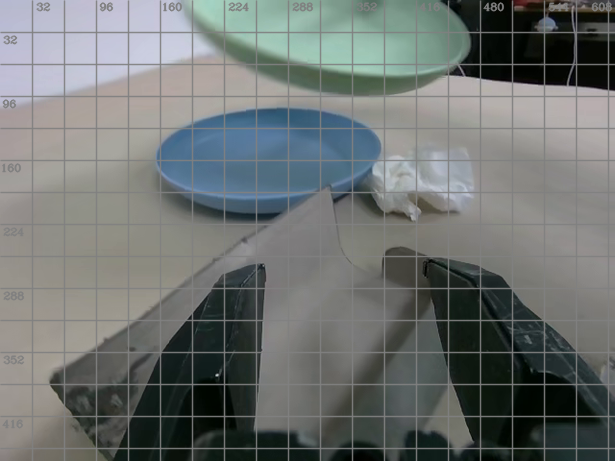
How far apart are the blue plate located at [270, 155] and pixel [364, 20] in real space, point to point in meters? 0.143 m
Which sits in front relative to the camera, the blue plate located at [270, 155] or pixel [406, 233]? Pixel [406, 233]
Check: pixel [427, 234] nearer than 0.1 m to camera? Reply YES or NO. NO
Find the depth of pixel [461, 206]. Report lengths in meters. 0.288 m
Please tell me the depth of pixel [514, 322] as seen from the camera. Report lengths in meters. 0.067 m
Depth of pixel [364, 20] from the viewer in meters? 0.286 m
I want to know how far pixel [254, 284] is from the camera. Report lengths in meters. 0.089 m
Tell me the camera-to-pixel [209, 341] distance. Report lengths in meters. 0.066 m
